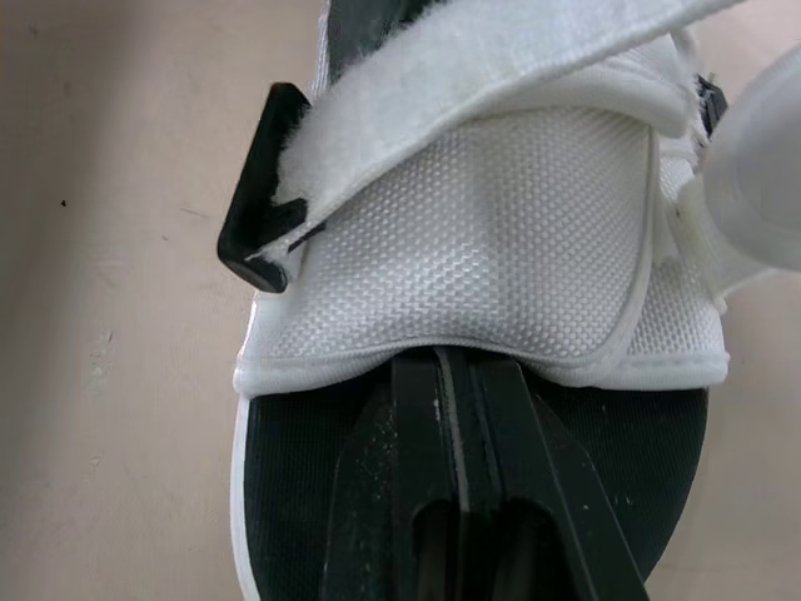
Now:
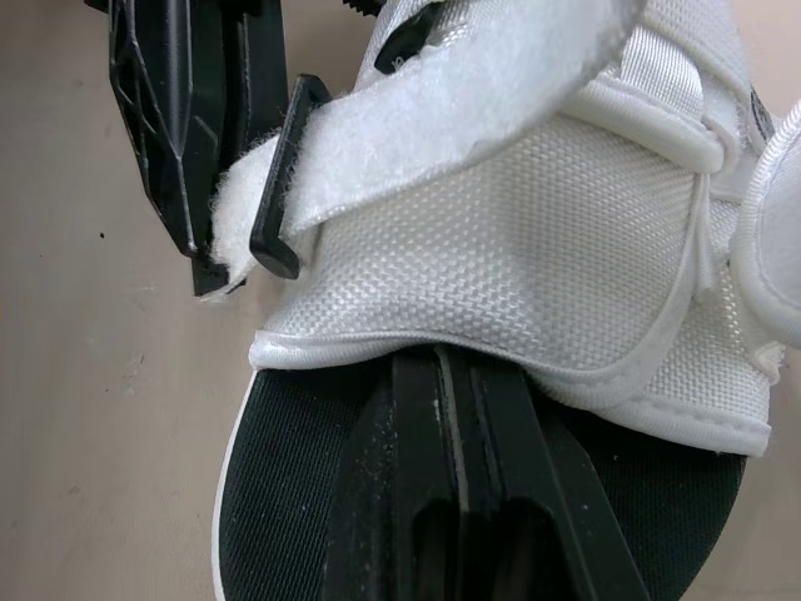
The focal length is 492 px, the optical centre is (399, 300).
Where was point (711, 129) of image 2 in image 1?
moved
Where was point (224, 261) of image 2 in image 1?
moved
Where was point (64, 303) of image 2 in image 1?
[23, 277]
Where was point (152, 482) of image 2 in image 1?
[123, 465]
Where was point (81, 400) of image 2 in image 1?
[45, 379]
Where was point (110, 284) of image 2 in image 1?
[74, 258]
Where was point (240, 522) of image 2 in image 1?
moved
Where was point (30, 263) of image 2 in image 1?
out of view
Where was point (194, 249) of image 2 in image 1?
moved
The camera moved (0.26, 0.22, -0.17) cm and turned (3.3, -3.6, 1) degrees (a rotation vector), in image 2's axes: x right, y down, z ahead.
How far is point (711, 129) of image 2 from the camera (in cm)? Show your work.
Match in image 1: it moved, so can't triangulate
Depth by eye ~ 9.2 cm
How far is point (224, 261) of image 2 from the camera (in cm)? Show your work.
Match in image 1: it moved, so can't triangulate
Depth by eye ~ 8.7 cm
